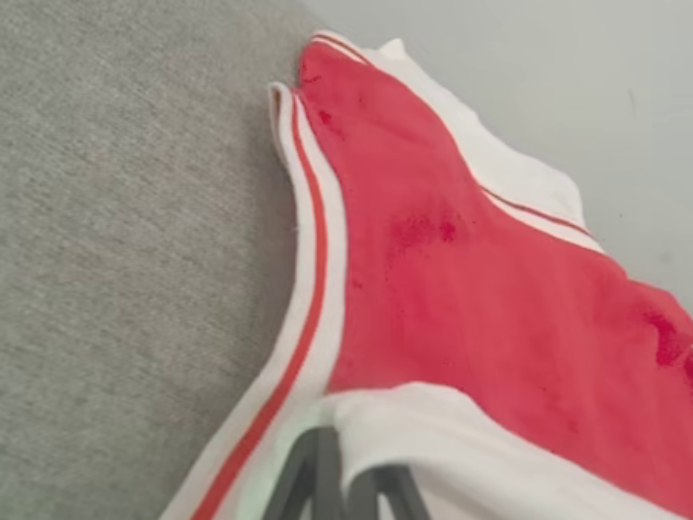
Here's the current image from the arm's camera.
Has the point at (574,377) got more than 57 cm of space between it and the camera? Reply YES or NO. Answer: NO
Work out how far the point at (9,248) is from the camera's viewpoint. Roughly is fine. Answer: Approximately 14 cm.
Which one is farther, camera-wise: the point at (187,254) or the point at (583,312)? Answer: The point at (583,312).
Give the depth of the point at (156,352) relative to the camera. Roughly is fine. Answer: Roughly 15 cm.
